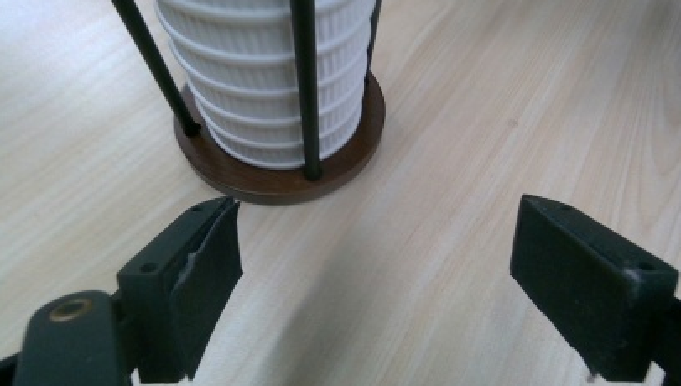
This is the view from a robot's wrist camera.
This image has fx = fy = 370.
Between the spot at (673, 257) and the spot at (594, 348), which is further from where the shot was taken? I'd go with the spot at (673, 257).
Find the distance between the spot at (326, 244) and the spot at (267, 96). It's about 7.2 cm.
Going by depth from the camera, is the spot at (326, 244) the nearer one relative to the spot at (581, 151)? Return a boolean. True
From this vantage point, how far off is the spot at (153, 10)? Depth: 24.0 cm.
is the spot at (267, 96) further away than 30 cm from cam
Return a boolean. False
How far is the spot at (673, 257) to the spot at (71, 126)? It's about 30.9 cm.
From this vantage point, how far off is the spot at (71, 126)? I'd say 18.9 cm.
